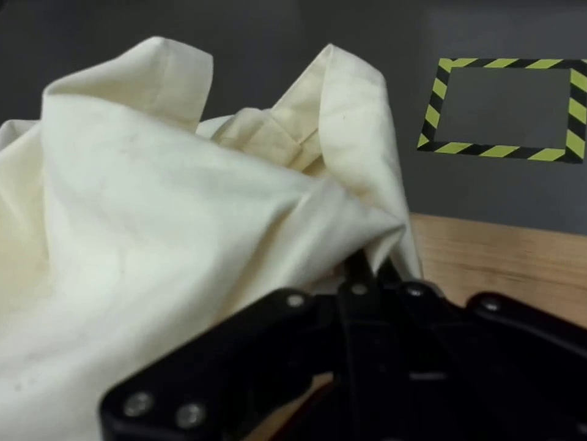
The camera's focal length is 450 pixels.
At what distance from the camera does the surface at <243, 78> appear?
1.93 metres
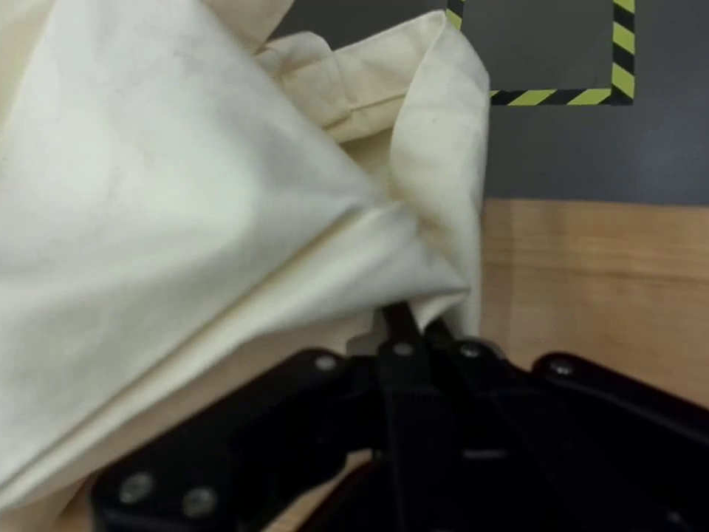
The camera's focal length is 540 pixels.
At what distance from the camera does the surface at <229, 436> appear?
0.09 metres
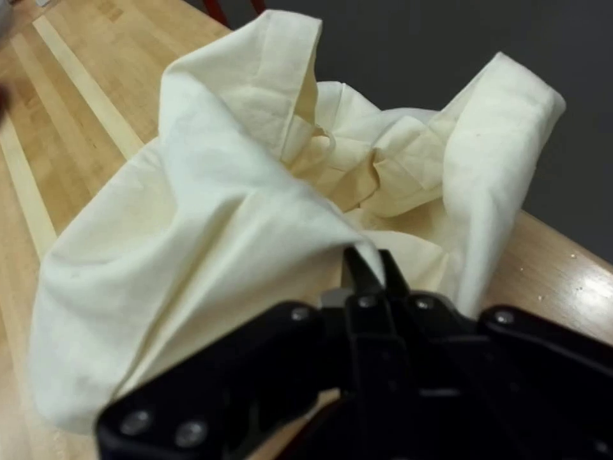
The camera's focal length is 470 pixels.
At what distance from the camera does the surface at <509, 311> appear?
0.12 metres
